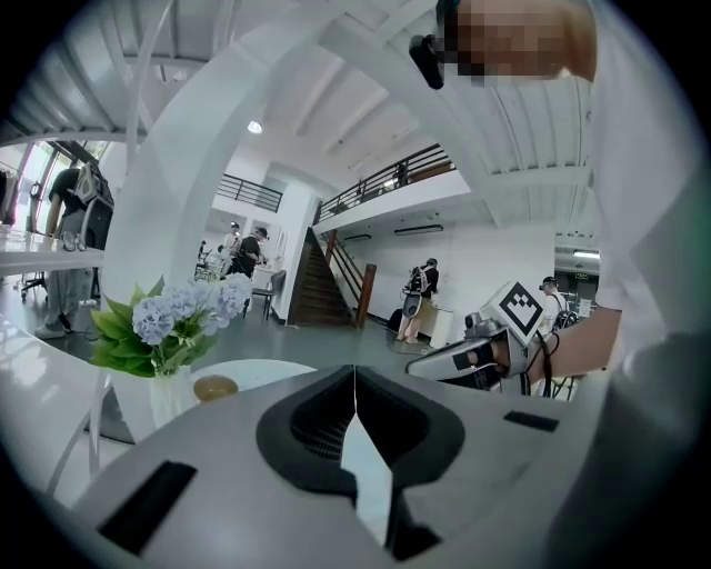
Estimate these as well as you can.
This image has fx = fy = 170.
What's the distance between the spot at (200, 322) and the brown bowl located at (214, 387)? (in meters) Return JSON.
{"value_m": 0.36}
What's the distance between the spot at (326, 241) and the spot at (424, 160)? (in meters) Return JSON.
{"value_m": 3.46}
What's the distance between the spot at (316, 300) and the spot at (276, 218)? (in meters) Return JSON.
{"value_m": 3.60}
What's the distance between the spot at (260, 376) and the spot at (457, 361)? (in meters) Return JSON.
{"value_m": 0.60}
